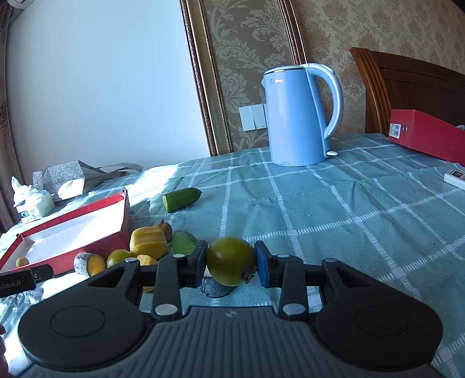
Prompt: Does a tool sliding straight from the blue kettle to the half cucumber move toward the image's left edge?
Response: yes

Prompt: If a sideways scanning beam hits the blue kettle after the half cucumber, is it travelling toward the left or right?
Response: right

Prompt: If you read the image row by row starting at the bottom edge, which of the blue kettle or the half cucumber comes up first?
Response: the half cucumber

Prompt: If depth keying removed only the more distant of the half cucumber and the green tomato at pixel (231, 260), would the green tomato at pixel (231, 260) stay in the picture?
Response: yes

